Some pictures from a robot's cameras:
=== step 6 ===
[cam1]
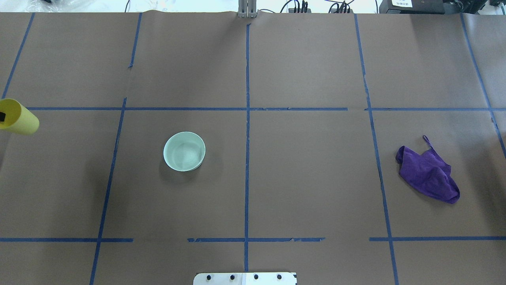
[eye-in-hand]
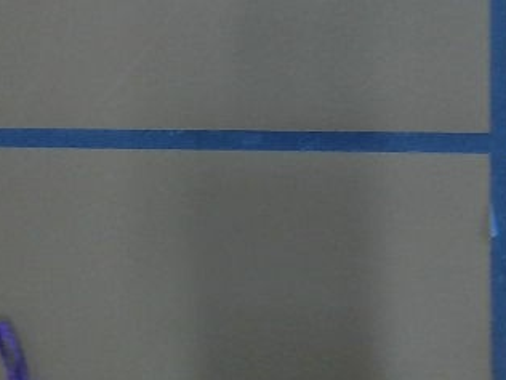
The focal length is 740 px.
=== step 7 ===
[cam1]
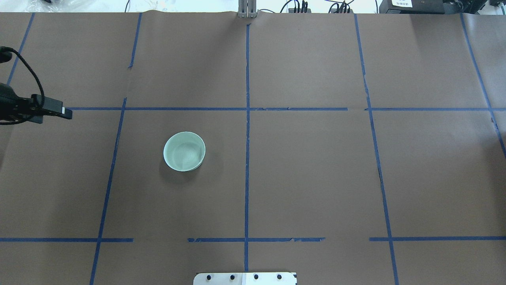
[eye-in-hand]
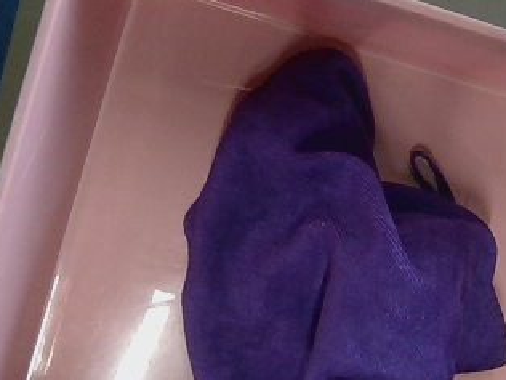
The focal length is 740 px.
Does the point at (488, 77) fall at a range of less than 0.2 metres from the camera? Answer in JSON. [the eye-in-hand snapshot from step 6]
{"estimate": false}

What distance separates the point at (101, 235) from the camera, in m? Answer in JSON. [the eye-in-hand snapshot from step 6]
{"estimate_m": 0.39}

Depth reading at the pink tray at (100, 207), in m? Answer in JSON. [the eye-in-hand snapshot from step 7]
{"estimate_m": 0.34}

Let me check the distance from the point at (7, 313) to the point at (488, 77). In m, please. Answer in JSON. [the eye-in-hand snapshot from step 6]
{"estimate_m": 0.27}

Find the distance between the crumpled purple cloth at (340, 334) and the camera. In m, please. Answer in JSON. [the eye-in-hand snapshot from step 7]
{"estimate_m": 0.28}

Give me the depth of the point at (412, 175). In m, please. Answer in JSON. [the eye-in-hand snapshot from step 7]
{"estimate_m": 0.34}

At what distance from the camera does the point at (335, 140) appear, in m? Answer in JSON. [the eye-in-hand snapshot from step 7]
{"estimate_m": 0.30}

